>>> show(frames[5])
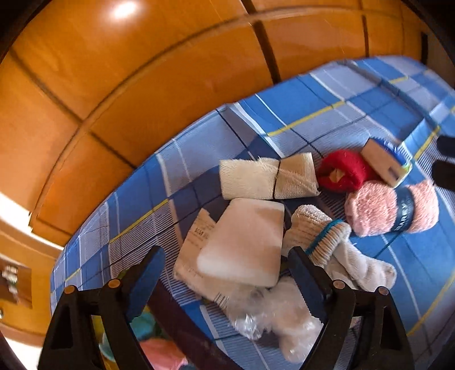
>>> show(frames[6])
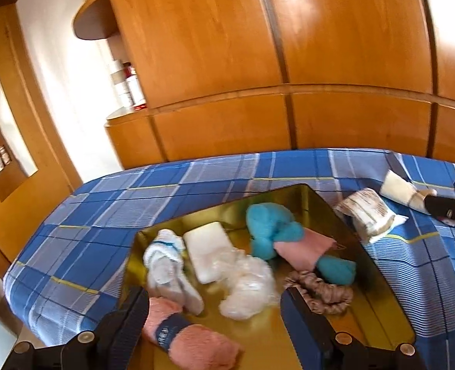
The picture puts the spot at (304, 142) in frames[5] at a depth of 8.0in.
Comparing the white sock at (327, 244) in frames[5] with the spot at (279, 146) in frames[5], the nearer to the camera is the white sock at (327, 244) in frames[5].
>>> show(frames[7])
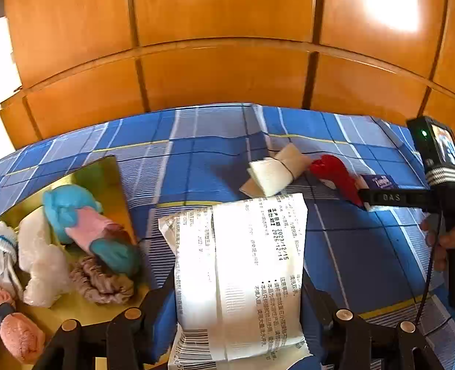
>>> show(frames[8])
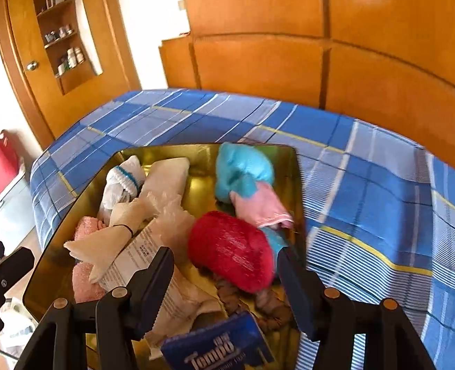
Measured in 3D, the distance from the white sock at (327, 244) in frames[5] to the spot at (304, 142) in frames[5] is 5.8in.
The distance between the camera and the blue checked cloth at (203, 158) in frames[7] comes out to 13.4in.
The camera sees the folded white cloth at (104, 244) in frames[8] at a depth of 6.5in.
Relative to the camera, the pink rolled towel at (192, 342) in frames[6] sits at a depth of 7.0in.
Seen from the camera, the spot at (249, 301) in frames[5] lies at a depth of 4.9in.
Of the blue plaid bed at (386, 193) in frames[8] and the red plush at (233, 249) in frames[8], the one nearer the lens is the red plush.
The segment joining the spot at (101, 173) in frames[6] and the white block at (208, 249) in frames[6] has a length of 61.7in.
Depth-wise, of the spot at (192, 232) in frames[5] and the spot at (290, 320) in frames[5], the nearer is the spot at (290, 320) in frames[5].
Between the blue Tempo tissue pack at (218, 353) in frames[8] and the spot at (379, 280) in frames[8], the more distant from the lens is the spot at (379, 280) in frames[8].
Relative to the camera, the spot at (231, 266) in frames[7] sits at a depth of 4.0in.
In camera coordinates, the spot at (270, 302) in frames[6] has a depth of 9.0in.
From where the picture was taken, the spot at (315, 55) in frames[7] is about 16.2in away.
